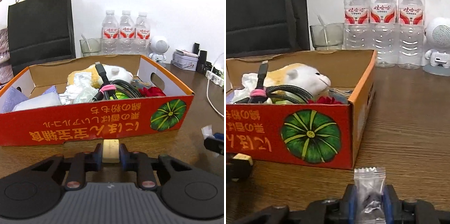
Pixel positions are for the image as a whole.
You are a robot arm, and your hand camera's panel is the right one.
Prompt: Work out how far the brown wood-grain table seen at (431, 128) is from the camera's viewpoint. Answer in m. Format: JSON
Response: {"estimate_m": 0.284}

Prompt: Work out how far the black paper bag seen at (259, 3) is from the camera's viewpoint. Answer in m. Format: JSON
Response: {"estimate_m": 0.506}

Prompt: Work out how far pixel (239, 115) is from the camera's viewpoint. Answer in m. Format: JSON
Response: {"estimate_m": 0.220}

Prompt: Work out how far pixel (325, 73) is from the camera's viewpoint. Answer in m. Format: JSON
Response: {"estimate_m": 0.422}

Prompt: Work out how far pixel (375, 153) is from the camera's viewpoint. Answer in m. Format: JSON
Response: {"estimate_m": 0.247}

